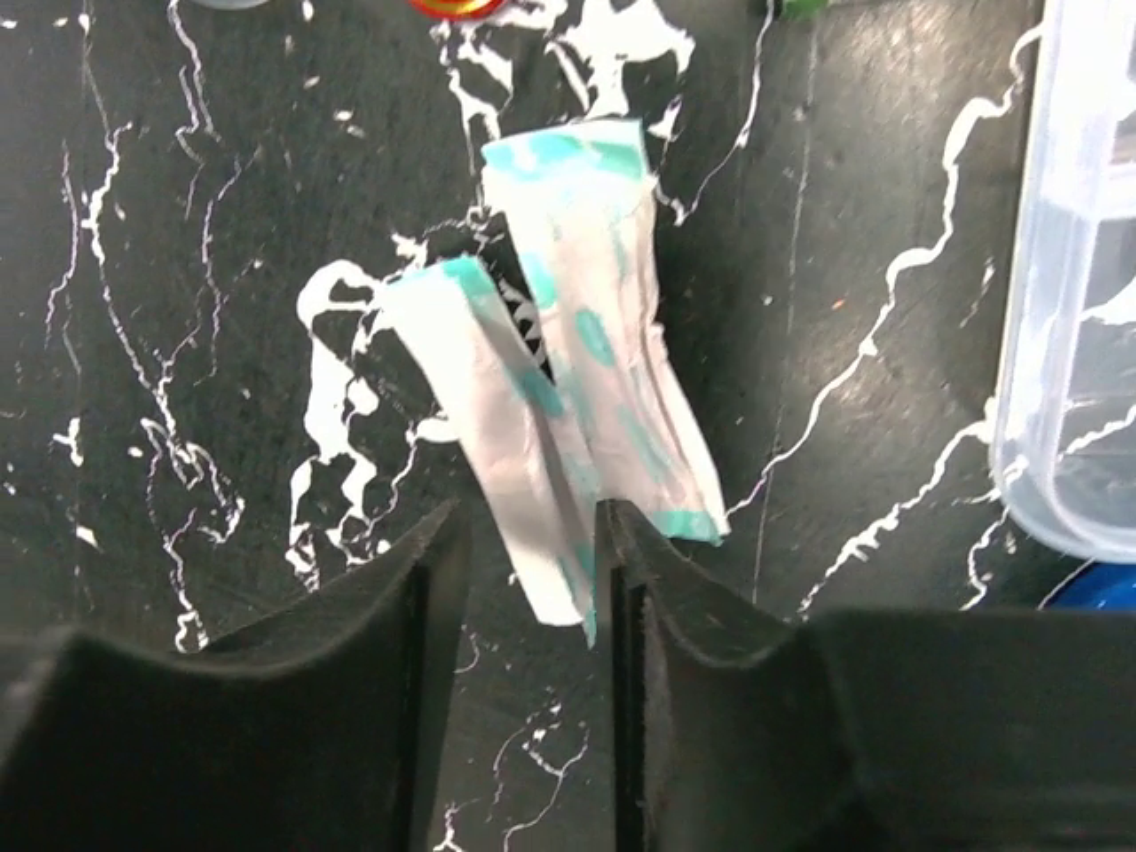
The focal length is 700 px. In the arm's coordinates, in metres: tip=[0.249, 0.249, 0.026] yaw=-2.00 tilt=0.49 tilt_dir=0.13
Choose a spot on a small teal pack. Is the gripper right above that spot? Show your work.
Small teal pack: pixel (593, 433)
Going straight down, the gripper lands at: (531, 511)
Error right in the image ≈ 0.013 m
Error up in the image ≈ 0.020 m
Image right, in the arm's axes = (cos(yaw), sin(yaw)) = (cos(-2.00), sin(-2.00)) = (-0.416, -0.909)
Image up, in the arm's axes = (-sin(yaw), cos(yaw)) = (0.909, -0.416)
Move = error right · image right + error up · image up = 0.013 · (-0.416, -0.909) + 0.020 · (0.909, -0.416) = (0.013, -0.020) m
Target = tip + move = (0.249, 0.249) + (0.013, -0.020) = (0.262, 0.229) m
Distance to move = √(0.013² + (-0.020)²) = 0.024 m
Lined up (within 0.02 m)? 0.024 ≥ 0.02, so no
